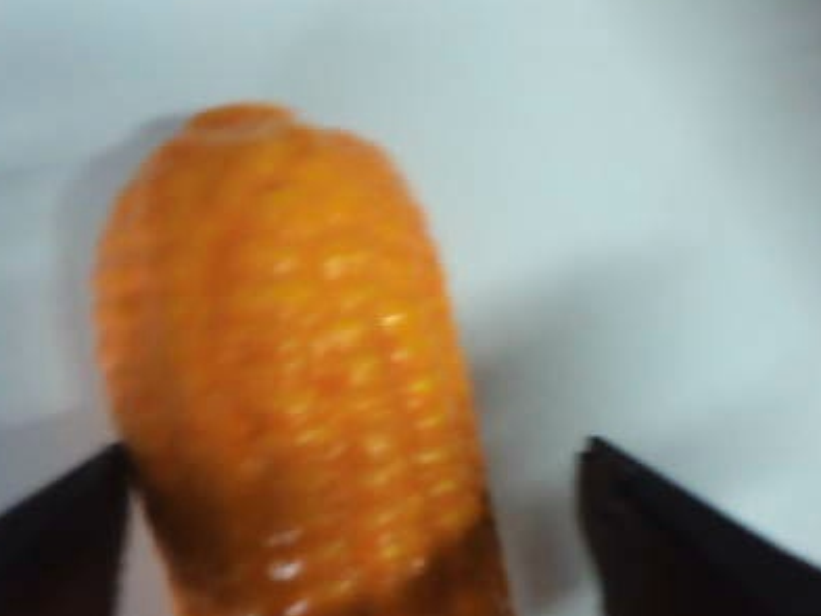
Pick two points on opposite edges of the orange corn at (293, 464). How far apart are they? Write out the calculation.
True span ≈ 4.5 cm
Opposite edges: (145, 502), (473, 419)
Span in pixels = √((473 - 145)² + (502 - 419)²) = 338 px
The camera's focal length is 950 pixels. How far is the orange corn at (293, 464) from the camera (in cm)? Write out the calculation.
Distance from the camera = focal length · true span / span in pixels = 950 · 4.5 / 338 = 12.6 cm
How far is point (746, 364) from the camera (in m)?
0.182
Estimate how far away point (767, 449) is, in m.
0.179
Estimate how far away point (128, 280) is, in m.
0.124
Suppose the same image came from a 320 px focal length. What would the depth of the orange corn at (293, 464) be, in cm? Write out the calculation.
Distance from the camera = focal length · true span / span in pixels = 320 · 4.5 / 338 = 4.3 cm
